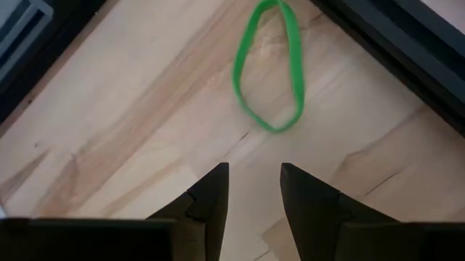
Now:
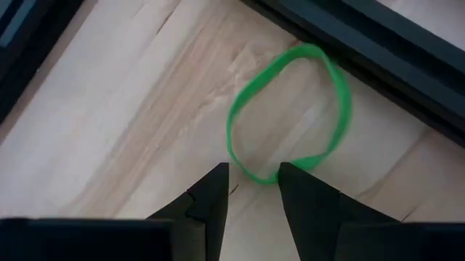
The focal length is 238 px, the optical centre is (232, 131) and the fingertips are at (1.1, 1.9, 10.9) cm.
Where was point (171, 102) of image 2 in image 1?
[202, 56]
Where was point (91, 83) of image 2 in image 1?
[139, 31]
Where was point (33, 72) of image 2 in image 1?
[91, 14]
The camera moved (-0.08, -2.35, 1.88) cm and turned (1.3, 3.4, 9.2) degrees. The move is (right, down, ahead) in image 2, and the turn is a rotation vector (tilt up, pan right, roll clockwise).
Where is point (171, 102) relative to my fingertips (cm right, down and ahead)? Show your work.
In image 1: (202, 56)
Lens distortion: small
Without the rotation = (202, 56) rotated by (-1.3, -3.4, -9.2) degrees = (177, 68)
Disparity in y = 68 - 102 = -34 px
Pixels from centre = 68 - 131 = -63 px
Depth = (focal length × move down - pixels from centre × move ahead) / disparity = (238 × (-2.35) - (-63) × 1.88) / (-34) = (-559.3 - (-118.44)) / (-34) = -440.86 / (-34) = 13.0 cm
Right of the camera = (x - centre x) × depth / focal length = (171 - 232) × 13.0 / 238 = -3.3 cm
Down from the camera = (y - centre y) × depth / focal length = (102 - 131) × 13.0 / 238 = -1.6 cm
From the fingertips = (right, down, depth) - fingertips = (-3.3, -1.6, 13.0) - (1.1, 1.9, 10.9) = (-4.4, -3.5, 2.1) cm
Between the fingers? no
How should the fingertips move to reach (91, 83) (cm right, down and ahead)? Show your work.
In image 1: (139, 31)
Lens distortion: small
Without the rotation = (139, 31) rotated by (-1.3, -3.4, -9.2) degrees = (108, 52)
Disparity in y = 52 - 83 = -31 px
Pixels from centre = 52 - 131 = -79 px
Depth = (focal length × move down - pixels from centre × move ahead) / disparity = (238 × (-2.35) - (-79) × 1.88) / (-31) = (-559.3 - (-148.52)) / (-31) = -410.78 / (-31) = 13.3 cm
Right of the camera = (x - centre x) × depth / focal length = (91 - 232) × 13.3 / 238 = -7.9 cm
Down from the camera = (y - centre y) × depth / focal length = (83 - 131) × 13.3 / 238 = -2.7 cm
From the fingertips = (right, down, depth) - fingertips = (-7.9, -2.7, 13.3) - (1.1, 1.9, 10.9) = (-9.0, -4.6, 2.4) cm
Between the fingers? no
